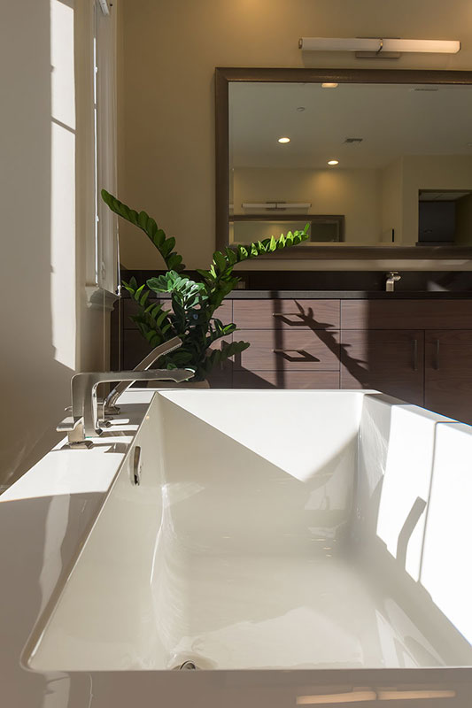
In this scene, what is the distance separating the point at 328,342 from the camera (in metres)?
2.65

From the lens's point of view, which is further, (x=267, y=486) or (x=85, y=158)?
(x=85, y=158)

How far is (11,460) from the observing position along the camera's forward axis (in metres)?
1.64

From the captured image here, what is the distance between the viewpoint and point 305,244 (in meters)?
3.12

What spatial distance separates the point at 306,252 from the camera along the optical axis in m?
3.12

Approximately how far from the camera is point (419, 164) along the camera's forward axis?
314cm

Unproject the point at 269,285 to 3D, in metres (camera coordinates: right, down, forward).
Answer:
(0.18, -0.36, 3.12)

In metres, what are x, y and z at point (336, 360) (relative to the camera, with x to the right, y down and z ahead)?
(0.45, 0.03, 2.64)

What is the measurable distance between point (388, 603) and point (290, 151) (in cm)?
252

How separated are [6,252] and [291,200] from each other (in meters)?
1.81

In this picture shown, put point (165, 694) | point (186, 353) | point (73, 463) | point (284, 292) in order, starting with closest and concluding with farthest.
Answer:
point (165, 694) → point (73, 463) → point (186, 353) → point (284, 292)

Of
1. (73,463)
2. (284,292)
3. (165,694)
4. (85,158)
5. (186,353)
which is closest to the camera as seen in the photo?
(165,694)

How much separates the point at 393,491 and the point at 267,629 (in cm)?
39

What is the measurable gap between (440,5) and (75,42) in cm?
230

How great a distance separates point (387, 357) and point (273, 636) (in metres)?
1.83

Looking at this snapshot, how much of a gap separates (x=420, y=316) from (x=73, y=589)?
2452 millimetres

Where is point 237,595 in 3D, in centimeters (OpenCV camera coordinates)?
(0, 46, 114)

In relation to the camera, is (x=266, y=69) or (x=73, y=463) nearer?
(x=73, y=463)

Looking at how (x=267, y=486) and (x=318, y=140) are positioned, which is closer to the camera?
(x=267, y=486)

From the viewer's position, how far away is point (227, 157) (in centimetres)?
306

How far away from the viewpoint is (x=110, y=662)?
0.47 m

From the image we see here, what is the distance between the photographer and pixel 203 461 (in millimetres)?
1467

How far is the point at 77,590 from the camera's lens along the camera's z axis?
45cm
